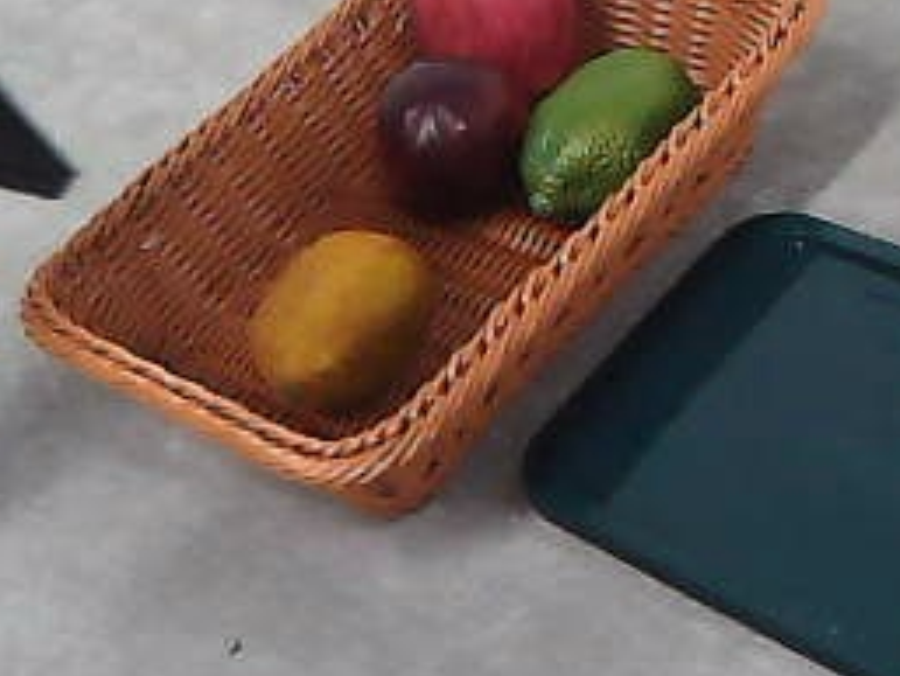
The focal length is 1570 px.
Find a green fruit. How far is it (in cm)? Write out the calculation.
Pixel: (611, 113)
Endpoints: (530, 193), (667, 57)
Size in the image = √((667 − 530)² + (193 − 57)²) = 193 px
True size ≈ 7.2 cm
Distance from the camera = focal length × true size ÷ size in the image = 1570 × 7.2 ÷ 193 = 58.6 cm
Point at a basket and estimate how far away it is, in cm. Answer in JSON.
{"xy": [152, 288], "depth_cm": 61.8}
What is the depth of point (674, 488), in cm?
52.8
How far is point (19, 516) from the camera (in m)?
0.599
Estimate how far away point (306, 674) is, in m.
0.518
